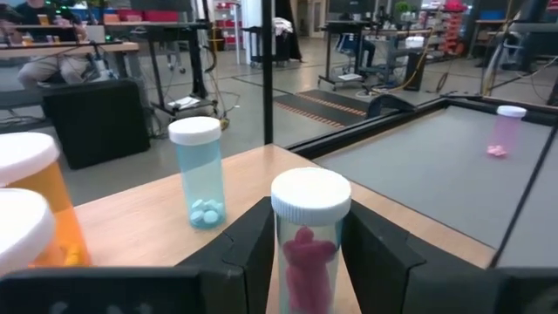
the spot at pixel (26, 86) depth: 219.5 centimetres
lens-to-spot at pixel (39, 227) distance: 7.0 centimetres
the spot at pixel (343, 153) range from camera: 36.8 centimetres
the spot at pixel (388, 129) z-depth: 44.5 centimetres
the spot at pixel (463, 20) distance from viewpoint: 486.0 centimetres
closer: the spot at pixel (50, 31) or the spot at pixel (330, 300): The spot at pixel (330, 300)
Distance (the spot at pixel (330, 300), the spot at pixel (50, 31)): 275.8 centimetres
